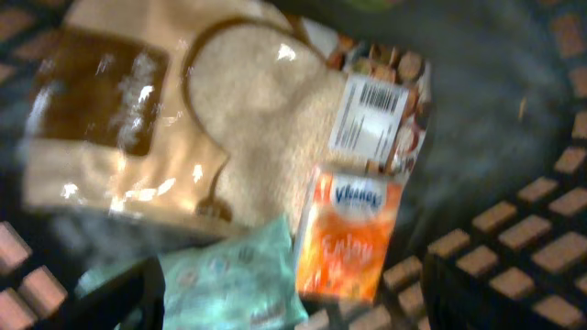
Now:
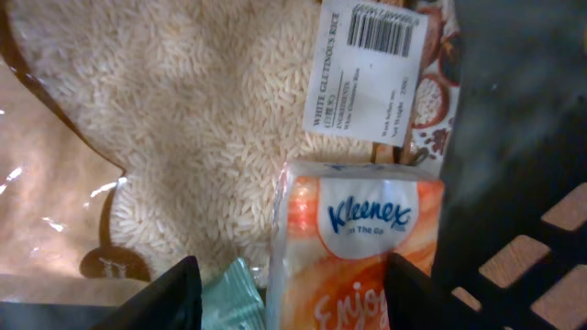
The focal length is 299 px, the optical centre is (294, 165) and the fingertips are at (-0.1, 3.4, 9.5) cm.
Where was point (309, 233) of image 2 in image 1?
[324, 200]
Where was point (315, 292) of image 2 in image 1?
[324, 232]
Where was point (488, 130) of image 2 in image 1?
[447, 161]
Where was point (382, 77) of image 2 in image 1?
[377, 122]
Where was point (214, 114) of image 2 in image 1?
[280, 132]
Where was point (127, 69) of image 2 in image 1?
[236, 102]
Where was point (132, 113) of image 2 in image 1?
[236, 126]
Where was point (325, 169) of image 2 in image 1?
[337, 169]
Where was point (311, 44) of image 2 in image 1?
[339, 100]
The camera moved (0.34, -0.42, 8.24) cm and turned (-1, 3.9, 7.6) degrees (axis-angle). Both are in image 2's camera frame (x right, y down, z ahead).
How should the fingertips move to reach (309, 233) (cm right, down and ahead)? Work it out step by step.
Same point in image 1: (324, 200)
Lens distortion: small
With the camera's turn undone = (324, 200) rotated by (1, -3.9, -7.6) degrees = (308, 192)
Parallax in y = 192 − 233 = -41 px
Pixels from centre = 192 − 165 = 27 px
Depth = (focal length × move down − pixels from centre × move ahead) / parallax = (299 × (-0.42) − 27 × 8.24) / (-41) = (-125.58 − 222.48) / (-41) = -348.06 / (-41) = 8.5 cm
Right of the camera = (x − centre x) × depth / focal length = (309 − 294) × 8.5 / 299 = 0.4 cm
Down from the camera = (y − centre y) × depth / focal length = (233 − 165) × 8.5 / 299 = 1.9 cm
From the fingertips = (right, down, depth) − fingertips = (0.4, 1.9, 8.5) − (-0.1, 3.4, 9.5) = (0.5, -1.5, -1.0) cm
Would the fingertips close on that exact spot? maybe
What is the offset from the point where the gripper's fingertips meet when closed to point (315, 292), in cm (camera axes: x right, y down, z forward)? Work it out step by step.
Same point in image 1: (324, 232)
Lens distortion: small
With the camera's turn undone = (324, 232) rotated by (1, -3.9, -7.6) degrees = (312, 223)
Parallax in y = 223 − 292 = -69 px
Pixels from centre = 223 − 165 = 58 px
Depth = (focal length × move down − pixels from centre × move ahead) / parallax = (299 × (-0.42) − 58 × 8.24) / (-69) = (-125.58 − 477.92) / (-69) = -603.5 / (-69) = 8.7 cm
Right of the camera = (x − centre x) × depth / focal length = (315 − 294) × 8.7 / 299 = 0.6 cm
Down from the camera = (y − centre y) × depth / focal length = (292 − 165) × 8.7 / 299 = 3.7 cm
From the fingertips = (right, down, depth) − fingertips = (0.6, 3.7, 8.7) − (-0.1, 3.4, 9.5) = (0.7, 0.3, -0.8) cm
Would the fingertips close on that exact spot? yes
